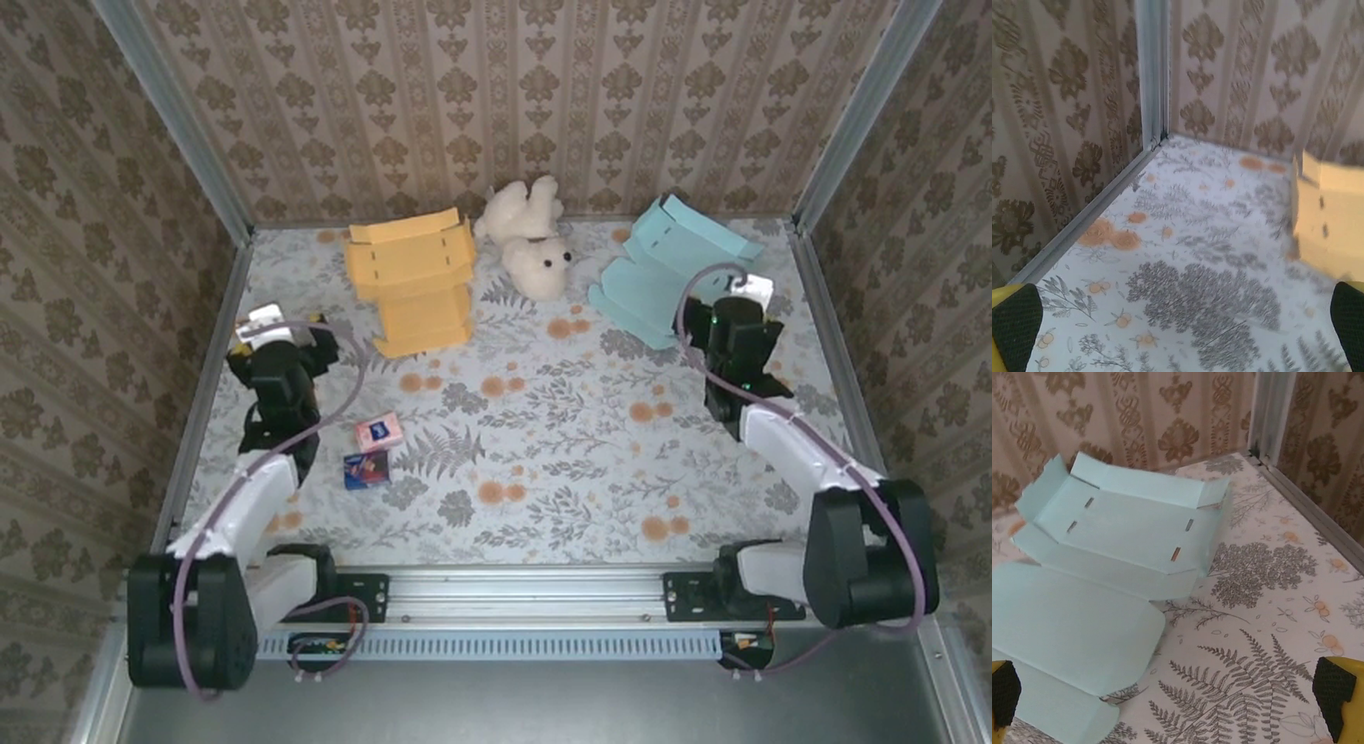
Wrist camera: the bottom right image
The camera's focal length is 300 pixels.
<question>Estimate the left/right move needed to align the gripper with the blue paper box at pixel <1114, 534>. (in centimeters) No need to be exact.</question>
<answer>left by 6</answer>
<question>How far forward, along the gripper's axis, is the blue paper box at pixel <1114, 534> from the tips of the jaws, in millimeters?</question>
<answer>290</answer>
